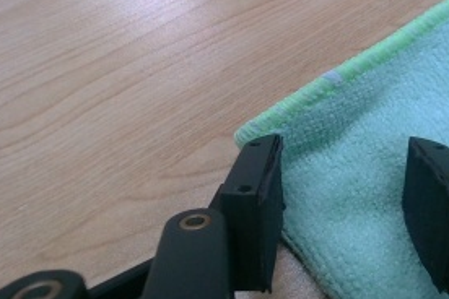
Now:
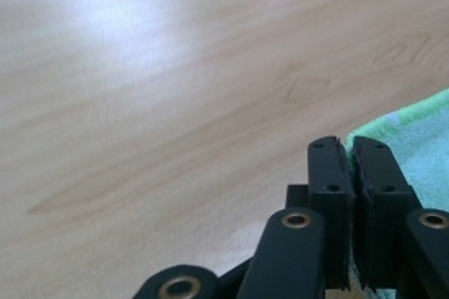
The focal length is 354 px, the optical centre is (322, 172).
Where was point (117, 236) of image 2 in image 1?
[48, 167]
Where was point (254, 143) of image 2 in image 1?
[219, 44]
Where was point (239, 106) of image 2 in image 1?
[201, 1]
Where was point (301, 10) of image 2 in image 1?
out of view
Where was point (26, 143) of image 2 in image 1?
out of view
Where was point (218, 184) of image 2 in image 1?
[173, 97]
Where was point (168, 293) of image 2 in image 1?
on the gripper
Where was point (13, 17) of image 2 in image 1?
out of view
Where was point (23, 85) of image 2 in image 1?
out of view
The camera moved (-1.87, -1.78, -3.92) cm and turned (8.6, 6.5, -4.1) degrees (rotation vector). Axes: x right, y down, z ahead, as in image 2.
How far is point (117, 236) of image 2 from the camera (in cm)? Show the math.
In image 1: (48, 167)
Lens distortion: small
Without the rotation = (48, 167) rotated by (-8.6, -6.5, 4.1) degrees = (-25, 199)
Parallax in x = -25 − 117 = -142 px
Pixels from centre = -25 − 322 = -347 px
Depth = (focal length × move right − pixels from centre × move ahead) ÷ parallax = (354 × (-1.87) − (-347) × (-3.92)) ÷ (-142) = (-661.98 − 1360.24) ÷ (-142) = -2022.22 ÷ (-142) = 14.2 cm
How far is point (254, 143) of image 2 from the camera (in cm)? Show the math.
In image 1: (219, 44)
Lens distortion: small
Without the rotation = (219, 44) rotated by (-8.6, -6.5, 4.1) degrees = (187, 89)
Parallax in x = 187 − 254 = -67 px
Pixels from centre = 187 − 322 = -135 px
Depth = (focal length × move right − pixels from centre × move ahead) ÷ parallax = (354 × (-1.87) − (-135) × (-3.92)) ÷ (-67) = (-661.98 − 529.2) ÷ (-67) = -1191.18 ÷ (-67) = 17.8 cm
